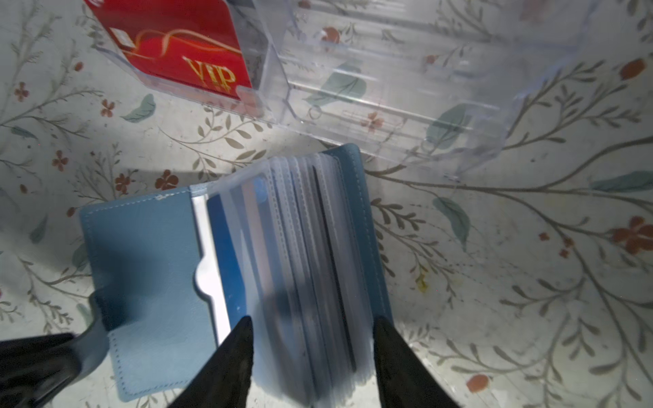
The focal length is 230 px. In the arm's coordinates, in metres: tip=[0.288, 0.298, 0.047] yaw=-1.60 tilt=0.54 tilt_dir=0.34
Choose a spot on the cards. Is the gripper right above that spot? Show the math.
Cards: pixel (226, 247)
Where the gripper would land: (312, 329)
Gap right in the image: about -0.043 m
Gap up in the image: about 0.030 m
Image right, in the arm's axes = (cos(yaw), sin(yaw)) = (cos(-1.60), sin(-1.60)) = (-0.029, -1.000)
Image up, in the arm's axes = (-sin(yaw), cos(yaw)) = (1.000, -0.029)
Move = gap right * image right + gap up * image up = -0.043 * (-0.029, -1.000) + 0.030 * (1.000, -0.029) = (0.031, 0.042) m
Target = tip + move = (0.288, 0.298) + (0.031, 0.042) = (0.319, 0.340) m
Length of the move = sqrt(0.031^2 + 0.042^2) = 0.052 m
Lined up (within 0.02 m)? 0.052 >= 0.02, so no
